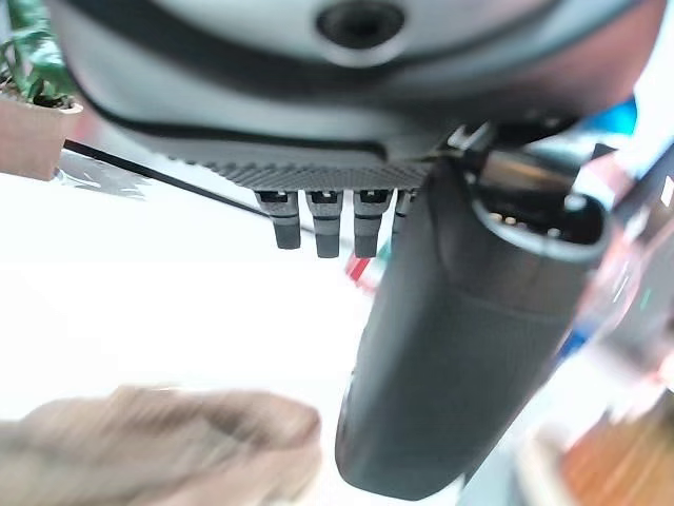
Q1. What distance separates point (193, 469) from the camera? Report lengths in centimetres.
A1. about 14.1 centimetres

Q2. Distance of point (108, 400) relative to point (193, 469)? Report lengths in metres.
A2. about 0.080 metres

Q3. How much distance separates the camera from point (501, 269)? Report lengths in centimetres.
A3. about 4.7 centimetres

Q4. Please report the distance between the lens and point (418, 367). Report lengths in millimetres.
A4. about 59 millimetres

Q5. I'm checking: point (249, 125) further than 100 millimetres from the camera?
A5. no

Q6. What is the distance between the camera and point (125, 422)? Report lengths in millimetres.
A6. about 175 millimetres

